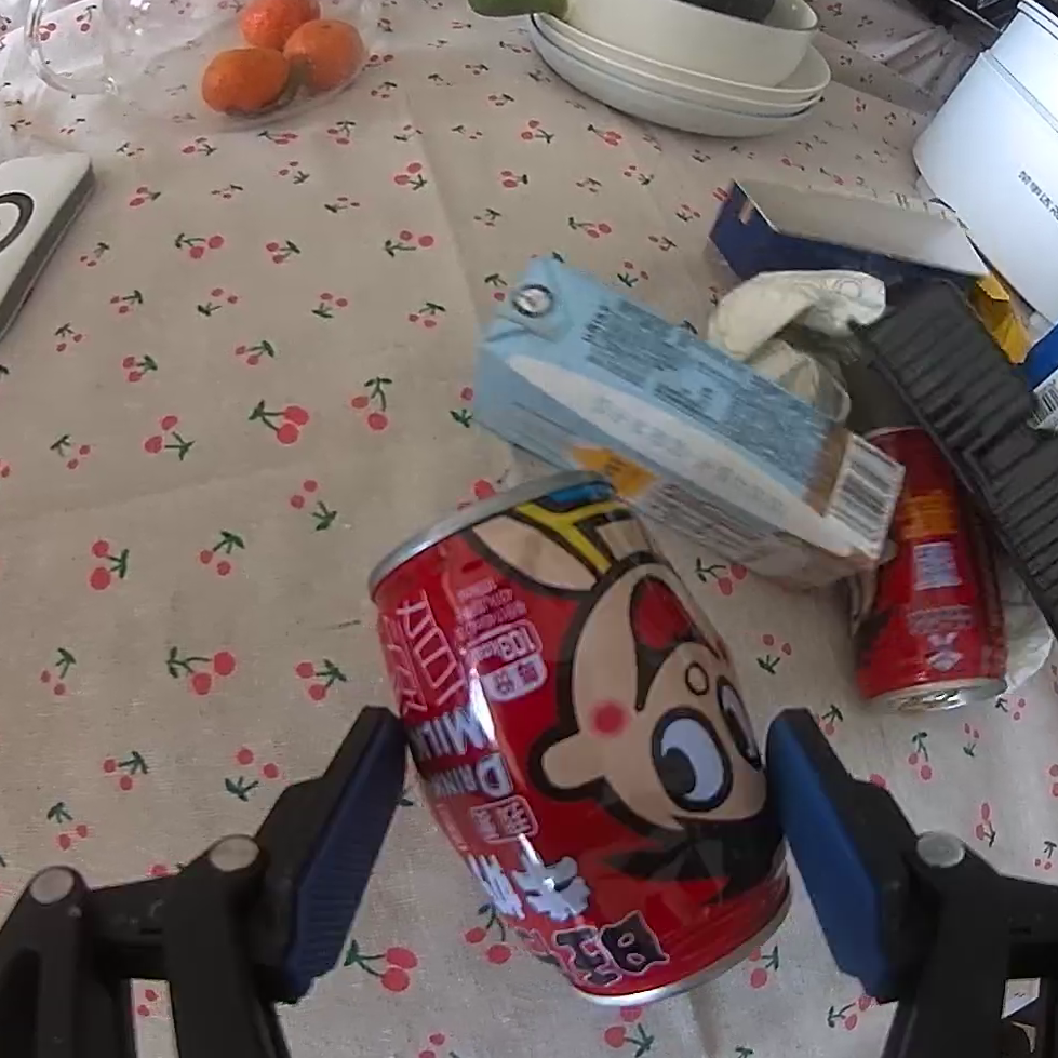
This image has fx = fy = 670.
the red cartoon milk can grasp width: 57 millimetres
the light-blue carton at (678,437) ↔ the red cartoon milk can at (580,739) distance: 90 millimetres
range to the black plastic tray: 182 millimetres
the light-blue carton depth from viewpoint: 162 millimetres
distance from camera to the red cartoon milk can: 96 millimetres
